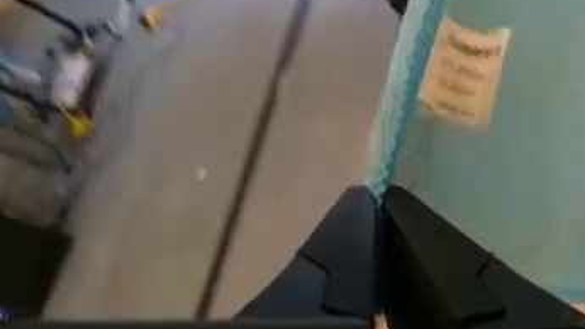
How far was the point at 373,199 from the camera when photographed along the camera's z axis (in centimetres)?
9.8

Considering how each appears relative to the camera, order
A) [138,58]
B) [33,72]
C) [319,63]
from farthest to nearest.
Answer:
[33,72], [138,58], [319,63]

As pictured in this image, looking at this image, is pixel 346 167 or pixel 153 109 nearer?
pixel 346 167

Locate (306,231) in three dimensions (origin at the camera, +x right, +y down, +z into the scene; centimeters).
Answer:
(4.7, 21.3, 179.1)

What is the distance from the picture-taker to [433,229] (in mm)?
83

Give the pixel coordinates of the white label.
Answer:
(465, 75)

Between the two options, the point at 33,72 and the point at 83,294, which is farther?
the point at 33,72

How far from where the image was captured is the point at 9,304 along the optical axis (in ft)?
8.781

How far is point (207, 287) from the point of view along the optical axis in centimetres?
201.5

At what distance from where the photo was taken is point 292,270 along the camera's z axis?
71mm

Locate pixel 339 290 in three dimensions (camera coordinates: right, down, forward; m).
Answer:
(0.006, 0.015, 0.066)

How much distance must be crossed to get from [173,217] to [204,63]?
744mm

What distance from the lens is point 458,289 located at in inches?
2.60

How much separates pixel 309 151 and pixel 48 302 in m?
1.623

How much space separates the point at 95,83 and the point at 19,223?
0.969 meters

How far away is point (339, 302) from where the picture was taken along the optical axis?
63 mm

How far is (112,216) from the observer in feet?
8.599

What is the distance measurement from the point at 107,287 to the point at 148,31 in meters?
1.431
